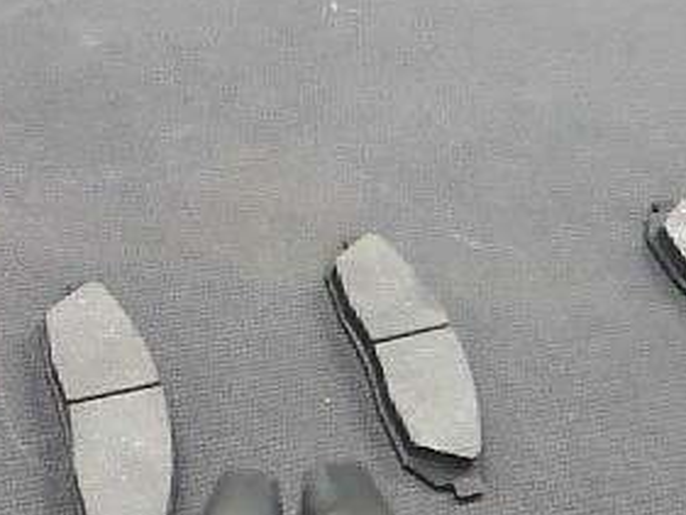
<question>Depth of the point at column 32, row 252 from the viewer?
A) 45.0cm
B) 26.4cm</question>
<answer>A</answer>
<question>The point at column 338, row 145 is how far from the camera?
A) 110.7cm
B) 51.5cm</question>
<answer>B</answer>
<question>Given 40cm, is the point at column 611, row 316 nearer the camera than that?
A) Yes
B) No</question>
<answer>B</answer>
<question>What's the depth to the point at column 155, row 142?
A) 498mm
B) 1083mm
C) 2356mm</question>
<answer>A</answer>
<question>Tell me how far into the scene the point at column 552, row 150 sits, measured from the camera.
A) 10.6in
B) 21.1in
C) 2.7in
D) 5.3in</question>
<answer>B</answer>
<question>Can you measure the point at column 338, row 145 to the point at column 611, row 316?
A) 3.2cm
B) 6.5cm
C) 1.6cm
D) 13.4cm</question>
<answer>D</answer>
